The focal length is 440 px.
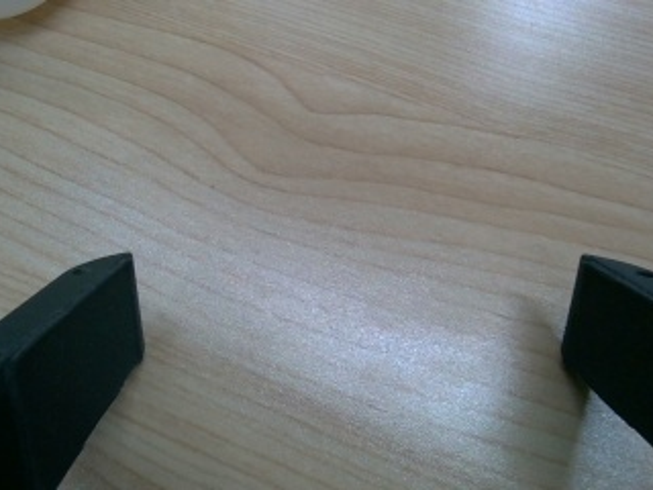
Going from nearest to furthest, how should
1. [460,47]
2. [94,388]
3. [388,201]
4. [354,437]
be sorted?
[94,388], [354,437], [388,201], [460,47]

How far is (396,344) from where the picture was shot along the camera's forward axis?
0.100 meters

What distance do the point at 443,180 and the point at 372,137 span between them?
2.3 cm

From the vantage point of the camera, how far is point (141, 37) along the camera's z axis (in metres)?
0.139

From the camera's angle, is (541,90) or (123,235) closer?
(123,235)

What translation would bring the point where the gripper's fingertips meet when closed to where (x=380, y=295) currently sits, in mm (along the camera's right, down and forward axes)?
(8, 3, -8)

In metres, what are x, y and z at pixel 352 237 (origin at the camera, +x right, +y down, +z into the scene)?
(0.006, -0.002, 0.111)

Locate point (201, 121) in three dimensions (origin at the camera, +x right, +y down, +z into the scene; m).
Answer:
(-0.036, -0.035, 0.125)

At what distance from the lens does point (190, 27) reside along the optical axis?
0.142 meters

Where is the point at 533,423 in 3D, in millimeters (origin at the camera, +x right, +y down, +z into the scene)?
(43, 38, 94)

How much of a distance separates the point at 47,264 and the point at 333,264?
0.070 meters

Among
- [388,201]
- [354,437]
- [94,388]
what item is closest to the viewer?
[94,388]

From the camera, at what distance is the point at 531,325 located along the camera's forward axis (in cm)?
10.3

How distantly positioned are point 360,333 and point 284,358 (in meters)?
0.018

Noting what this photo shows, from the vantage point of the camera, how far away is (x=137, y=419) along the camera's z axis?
0.091m

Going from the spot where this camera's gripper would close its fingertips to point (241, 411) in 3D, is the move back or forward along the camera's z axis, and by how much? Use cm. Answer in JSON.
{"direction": "back", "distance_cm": 2.0}

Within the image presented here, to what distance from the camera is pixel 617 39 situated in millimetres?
144

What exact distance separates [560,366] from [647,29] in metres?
0.120

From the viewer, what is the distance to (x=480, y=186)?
0.389ft

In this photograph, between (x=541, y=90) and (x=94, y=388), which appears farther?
(x=541, y=90)

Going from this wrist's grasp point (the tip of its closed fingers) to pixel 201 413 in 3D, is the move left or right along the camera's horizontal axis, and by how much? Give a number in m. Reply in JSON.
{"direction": "left", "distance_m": 0.031}

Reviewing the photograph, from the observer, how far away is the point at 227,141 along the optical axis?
123 mm

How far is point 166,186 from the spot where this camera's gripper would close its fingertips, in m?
0.053

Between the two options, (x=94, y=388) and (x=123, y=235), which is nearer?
(x=94, y=388)

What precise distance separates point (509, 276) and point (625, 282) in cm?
3.4

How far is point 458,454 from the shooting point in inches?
3.58

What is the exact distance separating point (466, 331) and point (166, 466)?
70 mm
